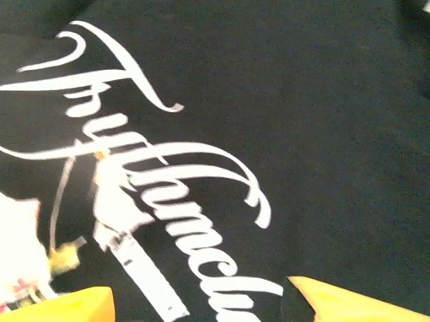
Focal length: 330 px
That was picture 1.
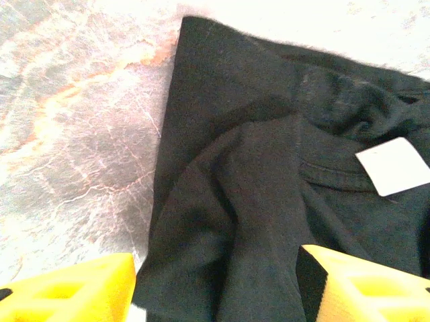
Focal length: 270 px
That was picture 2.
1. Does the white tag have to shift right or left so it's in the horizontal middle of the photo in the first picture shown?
right
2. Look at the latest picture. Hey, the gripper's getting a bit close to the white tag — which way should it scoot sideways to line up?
right
